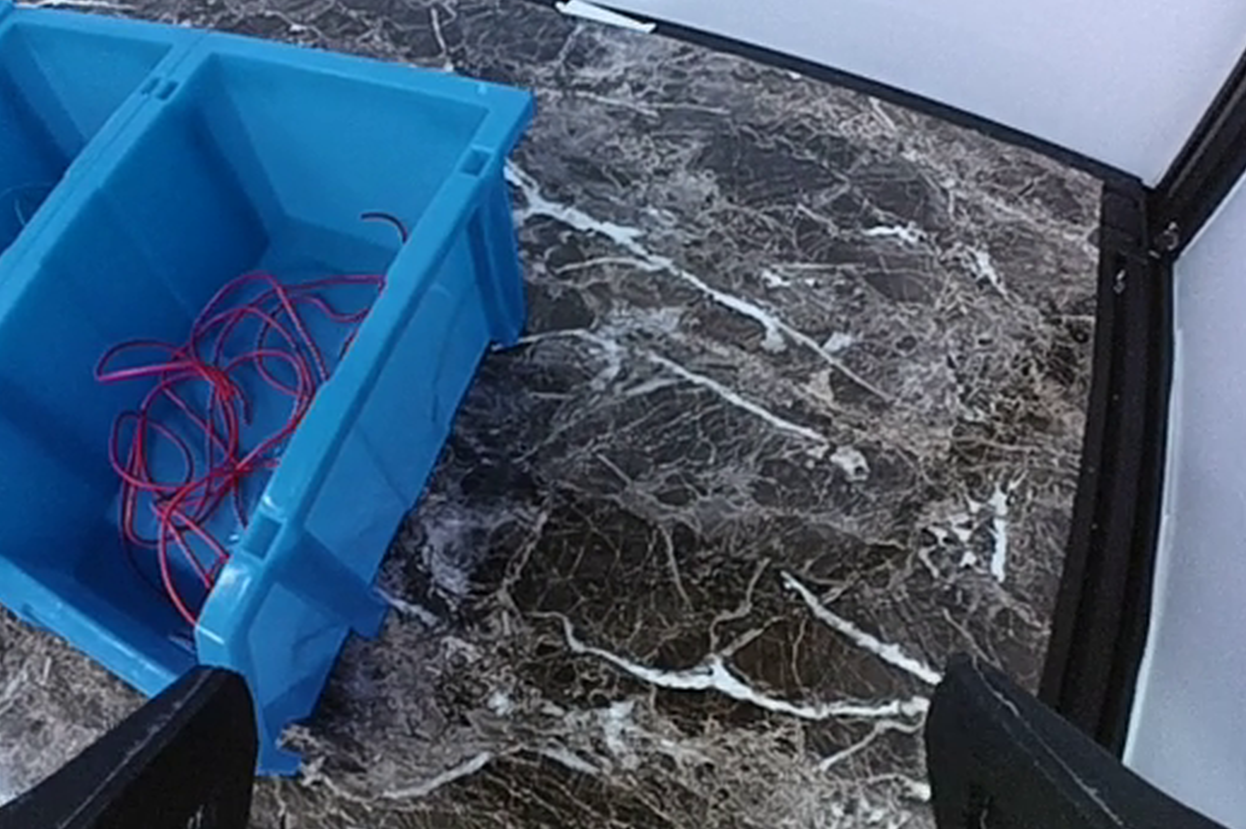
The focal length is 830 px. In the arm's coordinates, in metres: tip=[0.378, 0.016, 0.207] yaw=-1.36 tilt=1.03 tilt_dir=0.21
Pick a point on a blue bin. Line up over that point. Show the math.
Blue bin: at (254, 160)
Where the gripper would land: (598, 767)
Offset right in the image ~ -0.155 m
Offset up in the image ~ 0.245 m
Image right, in the arm's axes = (cos(yaw), sin(yaw)) = (cos(-1.36), sin(-1.36)) = (0.209, -0.978)
Image up, in the arm's axes = (-sin(yaw), cos(yaw)) = (0.978, 0.209)
Move = offset right * image right + offset up * image up = -0.155 * (0.209, -0.978) + 0.245 * (0.978, 0.209) = (0.207, 0.203) m
Target = tip + move = (0.378, 0.016) + (0.207, 0.203) = (0.585, 0.219) m
Distance to move = sqrt(0.207**2 + 0.203**2) = 0.290 m
Already lined up (within 0.02 m)? 0.290 >= 0.02, so no
